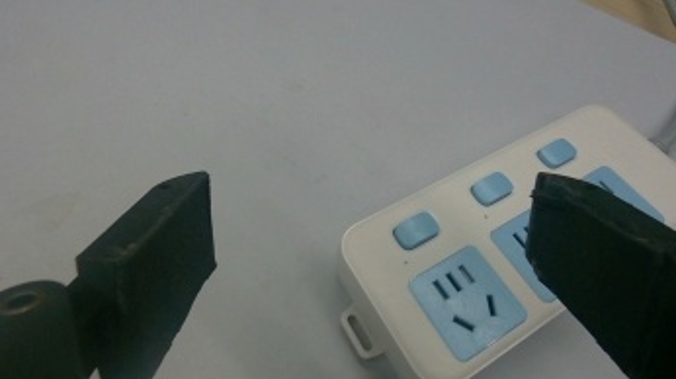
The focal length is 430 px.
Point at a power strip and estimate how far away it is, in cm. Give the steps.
Position in the image: (452, 297)
Edge pixels: (459, 171), (559, 311)
Apparent size = √((559 - 459)² + (311 - 171)²) = 172 px
Actual size ≈ 6.8 cm
Depth = focal length · actual size / apparent size = 430 · 6.8 / 172 = 17.0 cm
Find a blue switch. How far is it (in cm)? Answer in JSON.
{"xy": [491, 188], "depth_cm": 18.7}
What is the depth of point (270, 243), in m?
0.202
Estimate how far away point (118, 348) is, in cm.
6.7
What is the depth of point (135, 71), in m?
0.261
